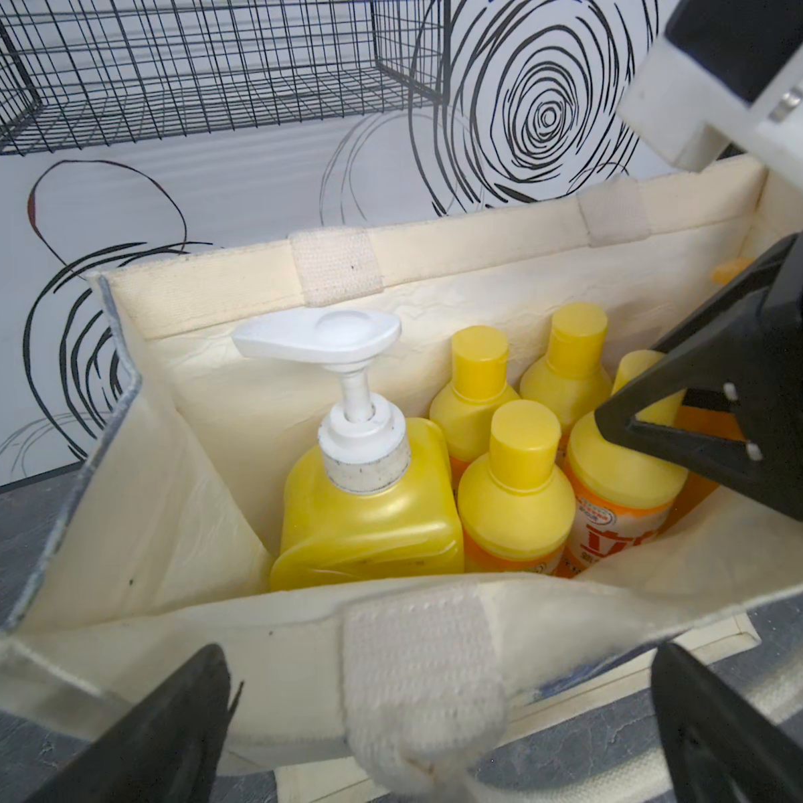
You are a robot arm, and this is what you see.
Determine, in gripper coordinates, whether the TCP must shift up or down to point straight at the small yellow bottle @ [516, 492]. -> down
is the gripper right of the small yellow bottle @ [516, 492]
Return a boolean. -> false
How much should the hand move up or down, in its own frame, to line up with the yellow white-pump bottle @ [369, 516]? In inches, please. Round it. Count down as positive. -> 1
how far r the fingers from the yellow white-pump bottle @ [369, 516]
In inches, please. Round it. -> 3
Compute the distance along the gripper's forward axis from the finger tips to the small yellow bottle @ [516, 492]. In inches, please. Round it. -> 4
